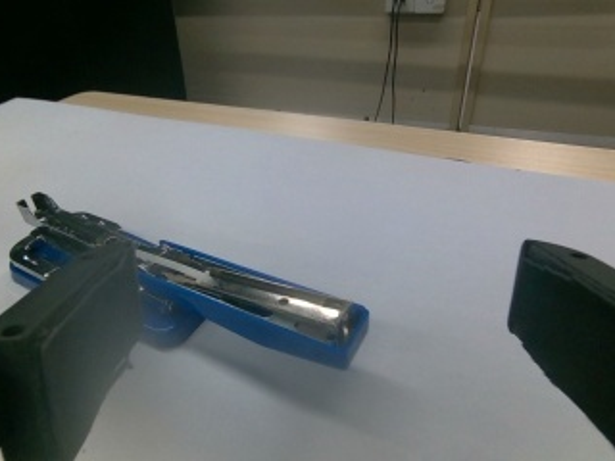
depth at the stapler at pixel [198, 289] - 18.1 centimeters
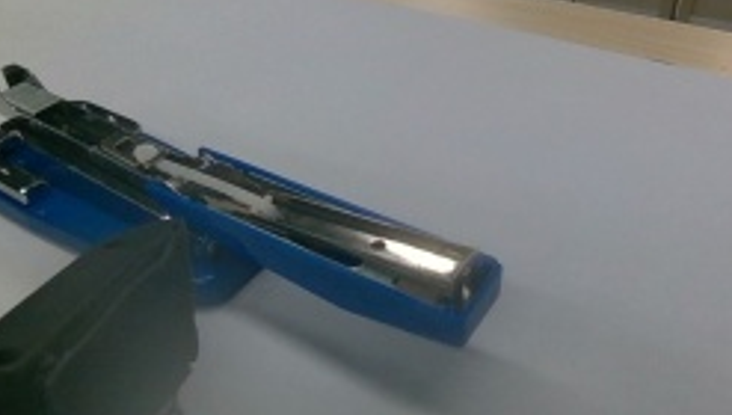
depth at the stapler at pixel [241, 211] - 19.6 centimeters
